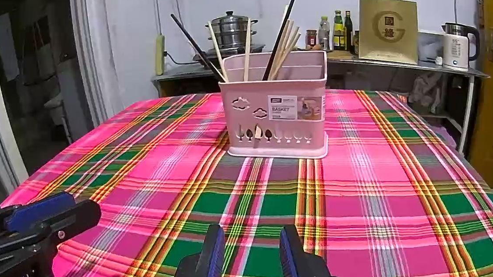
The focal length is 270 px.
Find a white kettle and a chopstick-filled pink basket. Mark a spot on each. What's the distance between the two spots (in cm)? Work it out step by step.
White kettle: pixel (455, 40), depth ≈ 90.9 cm
Chopstick-filled pink basket: pixel (277, 117), depth ≈ 35.9 cm
Difference in the image plane ≈ 108.8 cm
Depth difference = 90.9 - 35.9 = 55.0 cm
Straight-line distance = sqrt(difference in the image plane^2 + depth difference^2) = sqrt(108.8^2 + 55.0^2) = 121.9 cm
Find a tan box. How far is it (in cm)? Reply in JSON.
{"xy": [387, 22], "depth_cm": 99.9}
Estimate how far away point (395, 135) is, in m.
0.410
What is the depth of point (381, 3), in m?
0.963
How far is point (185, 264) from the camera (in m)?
0.092
